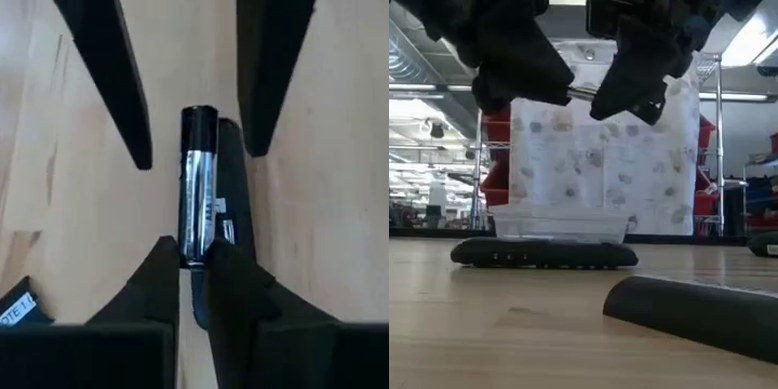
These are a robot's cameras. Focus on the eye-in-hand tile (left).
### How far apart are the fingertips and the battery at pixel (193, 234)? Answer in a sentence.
The distance from the fingertips to the battery at pixel (193, 234) is 17 millimeters.

